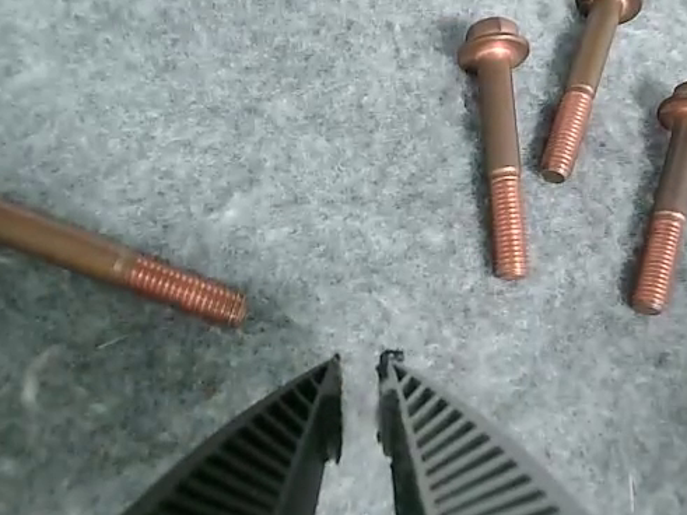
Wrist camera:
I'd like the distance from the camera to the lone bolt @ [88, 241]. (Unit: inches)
Approx. 5.8 in.
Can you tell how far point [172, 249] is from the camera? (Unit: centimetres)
Approx. 15.6 cm.
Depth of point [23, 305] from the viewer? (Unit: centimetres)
Approx. 14.6 cm.
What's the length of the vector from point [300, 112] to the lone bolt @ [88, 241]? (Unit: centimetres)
Approx. 6.3 cm.
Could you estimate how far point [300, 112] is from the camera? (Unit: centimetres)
Approx. 17.1 cm.
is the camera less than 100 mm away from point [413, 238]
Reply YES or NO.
NO.
